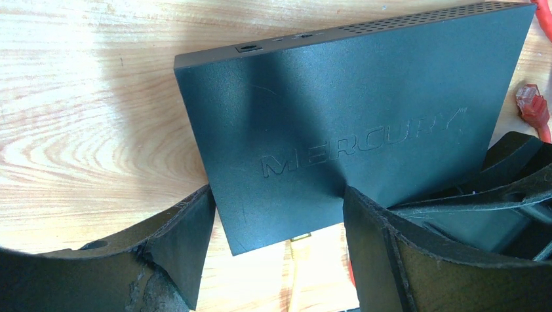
* **nearest pick (the loose red plug @ column 533, row 107, the switch @ column 351, row 117):** The switch.
* **distance from camera to point column 444, row 63:** 124 millimeters.
* **real distance point column 57, row 62 to the switch @ column 351, row 117:** 119 millimeters.
* **point column 122, row 196 to the loose red plug @ column 533, row 107 dist:** 259 millimeters.
* **point column 309, row 70 range from camera:** 109 millimeters.
* **d(point column 309, row 70, point column 444, row 63):** 65 millimeters.
